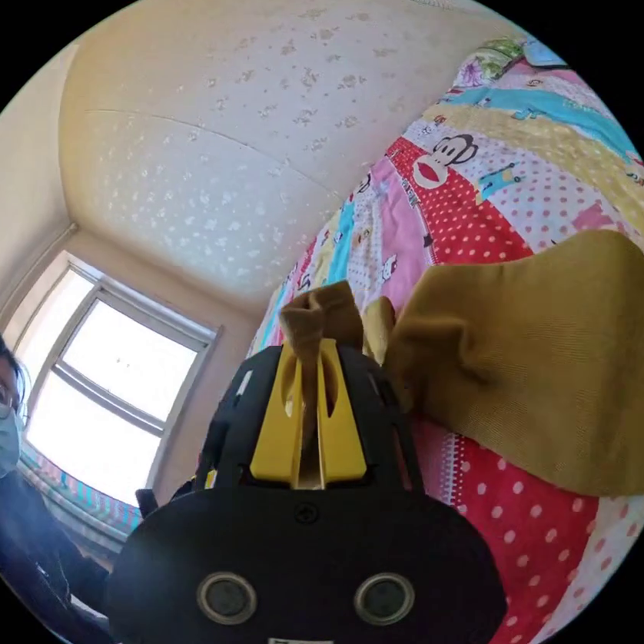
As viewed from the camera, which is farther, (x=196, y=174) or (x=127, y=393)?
(x=127, y=393)

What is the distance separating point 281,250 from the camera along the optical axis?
4.312 ft

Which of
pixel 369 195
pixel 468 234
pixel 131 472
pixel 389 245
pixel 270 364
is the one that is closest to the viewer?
pixel 270 364

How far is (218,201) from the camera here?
108.7 centimetres

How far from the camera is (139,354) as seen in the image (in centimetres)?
147.4

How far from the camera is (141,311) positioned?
1582mm

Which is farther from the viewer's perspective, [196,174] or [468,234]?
[196,174]

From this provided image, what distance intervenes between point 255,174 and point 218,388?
5.045 ft

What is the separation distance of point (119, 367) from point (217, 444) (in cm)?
215.7

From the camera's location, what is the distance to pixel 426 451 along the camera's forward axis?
0.146 meters

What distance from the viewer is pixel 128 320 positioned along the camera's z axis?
1506mm

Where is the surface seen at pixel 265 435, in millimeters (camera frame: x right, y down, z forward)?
(-19, 38, 64)

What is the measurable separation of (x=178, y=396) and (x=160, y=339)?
0.564m

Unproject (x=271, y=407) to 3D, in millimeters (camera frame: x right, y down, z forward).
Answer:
(-19, 32, 75)

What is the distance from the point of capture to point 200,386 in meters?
1.510

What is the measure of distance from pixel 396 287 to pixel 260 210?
108.6cm

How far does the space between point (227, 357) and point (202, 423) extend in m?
0.585

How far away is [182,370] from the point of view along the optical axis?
165.4cm

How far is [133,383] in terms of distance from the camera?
4.431 ft

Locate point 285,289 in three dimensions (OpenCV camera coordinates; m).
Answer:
(-0.211, -0.192, 1.236)

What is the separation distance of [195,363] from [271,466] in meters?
1.989

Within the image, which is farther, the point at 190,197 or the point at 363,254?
the point at 190,197

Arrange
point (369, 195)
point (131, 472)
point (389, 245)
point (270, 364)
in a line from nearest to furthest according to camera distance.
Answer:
1. point (270, 364)
2. point (389, 245)
3. point (369, 195)
4. point (131, 472)
